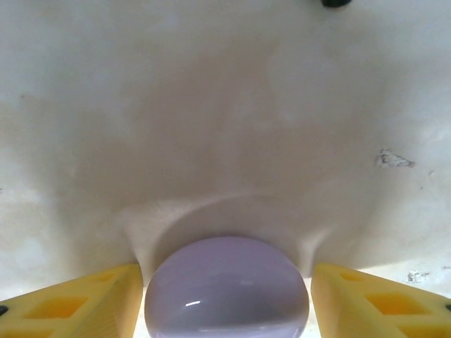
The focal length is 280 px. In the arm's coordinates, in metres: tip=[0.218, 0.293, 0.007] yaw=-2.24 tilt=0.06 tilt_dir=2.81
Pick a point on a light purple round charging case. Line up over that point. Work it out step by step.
Light purple round charging case: pixel (223, 286)
Spot straight below the gripper: (227, 276)
Error right in the picture ≈ -0.002 m
Error up in the picture ≈ 0.012 m (as if seen from straight overhead; perspective puts the point's pixel below the landing spot)
Picture right, in the arm's axes = (cos(yaw), sin(yaw)) = (cos(-2.24), sin(-2.24)) = (-0.620, -0.784)
Picture up, in the arm's axes = (-sin(yaw), cos(yaw)) = (0.784, -0.620)
Move = error right * picture right + error up * picture up = -0.002 * (-0.620, -0.784) + 0.012 * (0.784, -0.620) = (0.011, -0.006) m
New position = tip + move = (0.218, 0.293) + (0.011, -0.006) = (0.229, 0.287) m
Length of the move = sqrt(0.011^2 + (-0.006)^2) = 0.013 m
Already lined up (within 0.02 m)? 0.013 < 0.02, so yes
